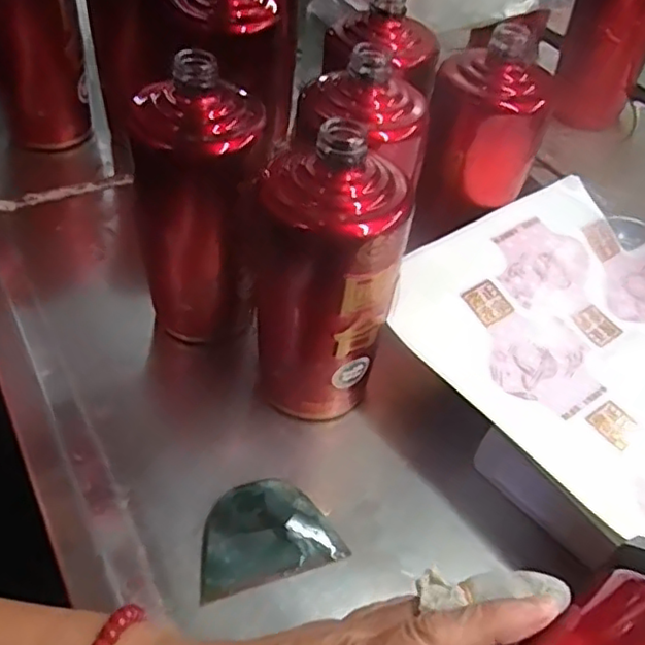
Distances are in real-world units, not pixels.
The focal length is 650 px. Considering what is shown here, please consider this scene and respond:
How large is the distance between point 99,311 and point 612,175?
529mm

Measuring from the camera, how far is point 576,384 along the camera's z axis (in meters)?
0.420

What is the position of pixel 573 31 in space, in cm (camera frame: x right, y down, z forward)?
(24.9, -28.9, 64.8)

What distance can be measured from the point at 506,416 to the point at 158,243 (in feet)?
0.824

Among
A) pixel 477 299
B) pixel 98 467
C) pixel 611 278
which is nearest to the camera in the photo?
pixel 98 467

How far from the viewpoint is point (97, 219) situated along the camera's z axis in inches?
24.23

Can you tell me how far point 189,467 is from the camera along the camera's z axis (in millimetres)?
408

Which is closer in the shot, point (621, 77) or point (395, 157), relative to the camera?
point (395, 157)

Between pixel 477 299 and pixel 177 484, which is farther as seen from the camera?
pixel 477 299

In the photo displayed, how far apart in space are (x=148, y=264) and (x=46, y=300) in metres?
0.227

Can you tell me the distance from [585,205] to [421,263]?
0.531ft

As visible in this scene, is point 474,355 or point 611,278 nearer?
point 474,355

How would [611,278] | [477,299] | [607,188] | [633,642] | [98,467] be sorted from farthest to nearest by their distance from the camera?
[607,188], [611,278], [477,299], [98,467], [633,642]

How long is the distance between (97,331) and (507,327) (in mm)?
423

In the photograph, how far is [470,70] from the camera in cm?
45.6

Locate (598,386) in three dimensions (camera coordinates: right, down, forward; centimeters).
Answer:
(17.8, 4.2, 42.2)

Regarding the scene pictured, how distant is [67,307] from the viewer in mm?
642

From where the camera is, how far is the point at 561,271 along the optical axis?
0.479 m

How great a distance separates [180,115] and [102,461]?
0.695 ft

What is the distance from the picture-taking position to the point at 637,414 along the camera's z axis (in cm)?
41.2

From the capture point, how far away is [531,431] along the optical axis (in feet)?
1.256

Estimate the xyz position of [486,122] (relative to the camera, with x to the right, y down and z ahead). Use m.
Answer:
(0.115, -0.140, 0.457)

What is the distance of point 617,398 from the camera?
419 mm
